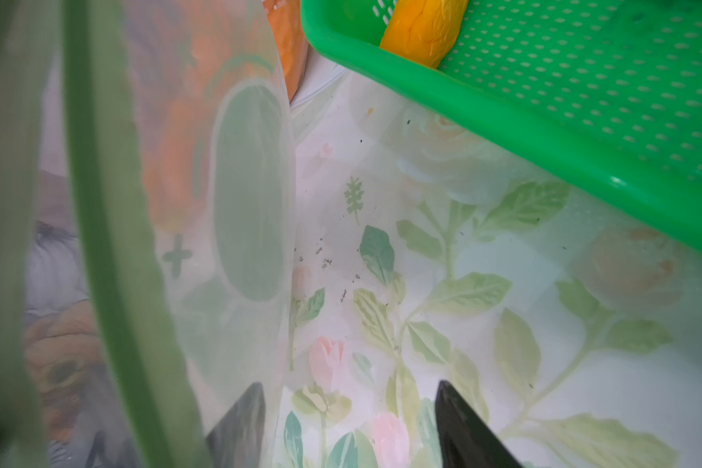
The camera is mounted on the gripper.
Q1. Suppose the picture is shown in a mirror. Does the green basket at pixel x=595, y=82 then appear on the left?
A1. yes

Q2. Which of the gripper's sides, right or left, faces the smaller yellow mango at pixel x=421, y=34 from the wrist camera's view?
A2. right

